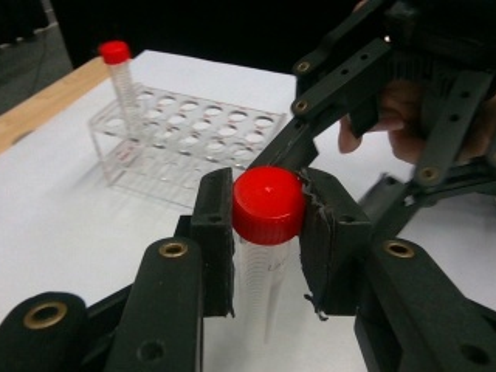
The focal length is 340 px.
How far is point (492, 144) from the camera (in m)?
0.114
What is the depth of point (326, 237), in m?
0.074
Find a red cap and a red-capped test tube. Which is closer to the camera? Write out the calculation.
Red cap: pixel (268, 200), depth ~ 8.3 cm
Red-capped test tube: pixel (113, 50), depth ~ 26.4 cm
Depths: 8.3 < 26.4
Closer to the camera: red cap
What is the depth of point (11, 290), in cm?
25.3
